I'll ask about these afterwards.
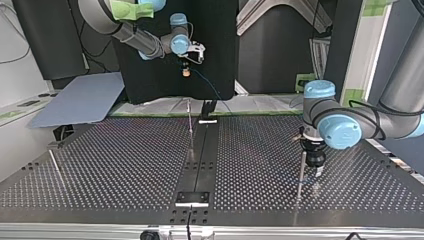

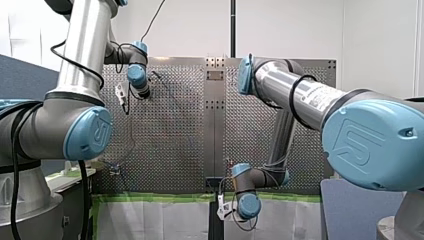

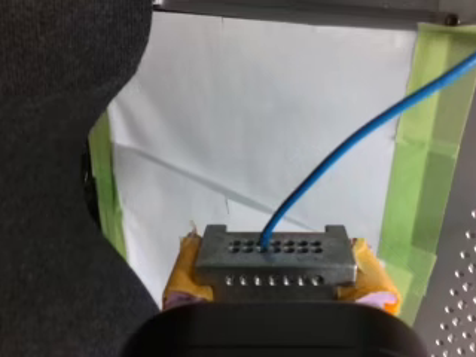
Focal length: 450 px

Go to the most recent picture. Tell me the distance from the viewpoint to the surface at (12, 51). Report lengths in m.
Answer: 0.408 m
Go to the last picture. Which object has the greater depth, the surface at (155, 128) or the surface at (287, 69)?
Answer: The surface at (155, 128)
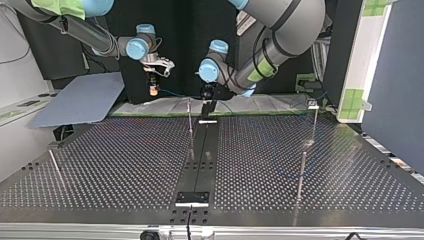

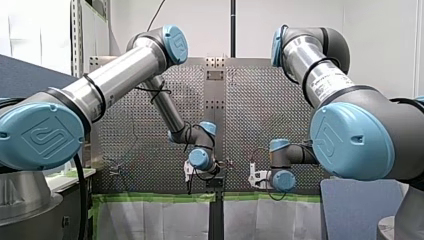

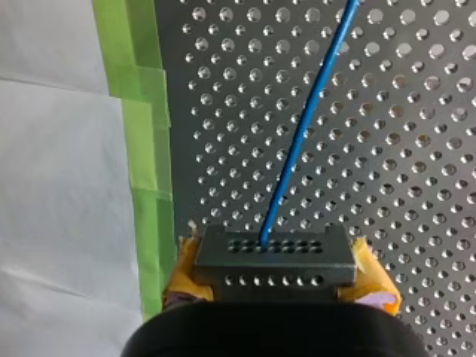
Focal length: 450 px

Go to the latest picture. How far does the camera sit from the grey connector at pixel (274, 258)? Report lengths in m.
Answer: 0.113 m
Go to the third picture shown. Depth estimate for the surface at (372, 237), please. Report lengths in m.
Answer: 0.418 m
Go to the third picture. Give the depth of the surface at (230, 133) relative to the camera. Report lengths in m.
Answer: 0.489 m
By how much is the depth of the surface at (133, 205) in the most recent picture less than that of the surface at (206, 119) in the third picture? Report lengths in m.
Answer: 0.087 m
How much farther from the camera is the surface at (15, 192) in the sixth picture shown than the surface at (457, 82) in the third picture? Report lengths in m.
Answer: 0.144 m
